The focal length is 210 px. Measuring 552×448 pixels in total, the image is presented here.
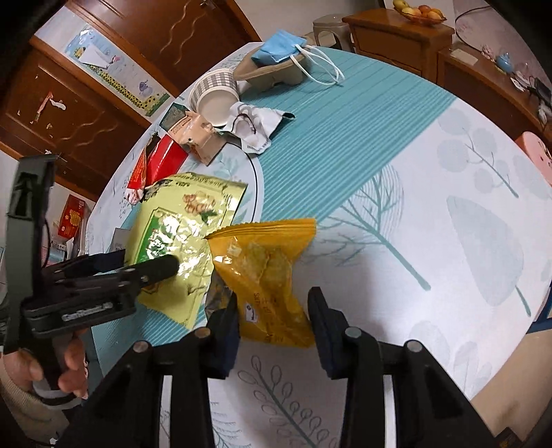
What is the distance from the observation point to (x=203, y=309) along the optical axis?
170 millimetres

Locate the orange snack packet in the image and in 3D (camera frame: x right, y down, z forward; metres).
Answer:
(265, 272), at (-0.005, 0.017, 0.105)

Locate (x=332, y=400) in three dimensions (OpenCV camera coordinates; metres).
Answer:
(0.038, 0.109, 0.107)

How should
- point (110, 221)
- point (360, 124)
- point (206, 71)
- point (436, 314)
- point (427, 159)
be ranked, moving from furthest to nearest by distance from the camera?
point (206, 71), point (110, 221), point (360, 124), point (427, 159), point (436, 314)

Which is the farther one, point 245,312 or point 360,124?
point 360,124

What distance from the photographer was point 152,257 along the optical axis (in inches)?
6.59

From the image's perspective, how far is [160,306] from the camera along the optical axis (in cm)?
16.8

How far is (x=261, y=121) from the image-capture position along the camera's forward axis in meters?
0.186

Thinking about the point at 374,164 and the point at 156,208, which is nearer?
the point at 374,164

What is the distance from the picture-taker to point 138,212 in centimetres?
17.7

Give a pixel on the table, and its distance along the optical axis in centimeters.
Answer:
(431, 165), 12.3 centimeters

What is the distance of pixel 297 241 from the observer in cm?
10.7

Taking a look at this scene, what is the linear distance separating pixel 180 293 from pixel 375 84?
287mm

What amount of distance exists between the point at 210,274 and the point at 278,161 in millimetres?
116

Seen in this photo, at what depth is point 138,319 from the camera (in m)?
0.208

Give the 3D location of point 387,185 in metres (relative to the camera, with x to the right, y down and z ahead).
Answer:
(0.080, -0.038, 0.135)

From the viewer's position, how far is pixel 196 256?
0.569 ft

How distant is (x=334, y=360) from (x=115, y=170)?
232.2 cm

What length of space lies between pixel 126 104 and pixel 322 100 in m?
1.768
